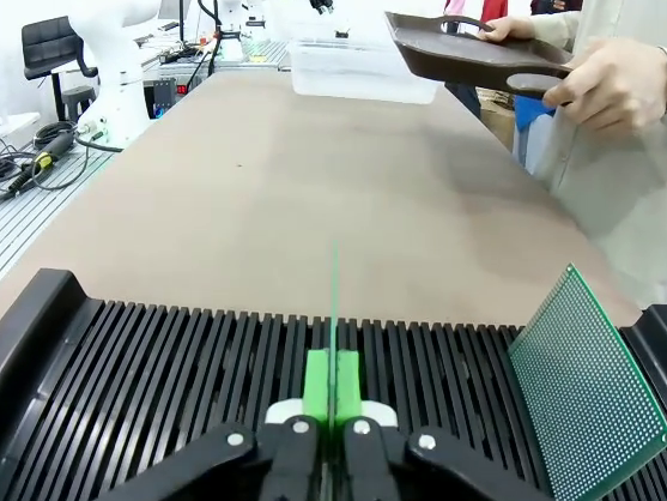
**Question:** Distance from point <367, 323> to the rack seen at <159, 375>?
(A) 262 mm (B) 34 mm (C) 133 mm (D) 68 mm
**Answer:** C

**Question:** what is distance of point <480, 438> to the camera
(A) 133 mm (B) 320 mm (C) 206 mm (D) 86 mm
**Answer:** C

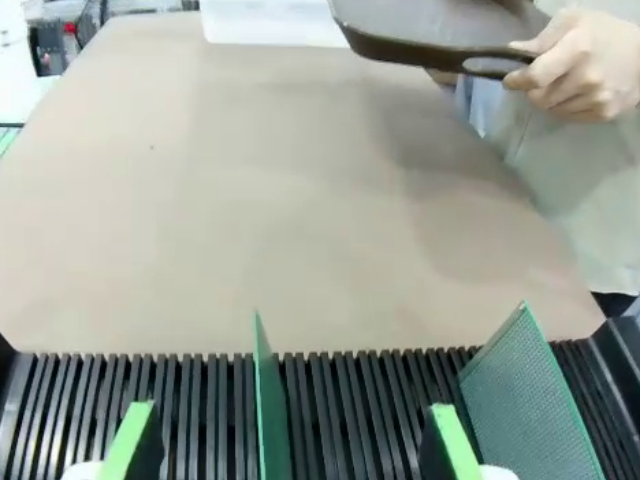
**Question:** Distance from point <364, 296> to point <118, 69>?
(A) 875 mm (B) 571 mm (C) 372 mm
**Answer:** B

**Question:** what is distance of point <77, 156> to the camera
(A) 237 mm (B) 492 mm
**Answer:** B

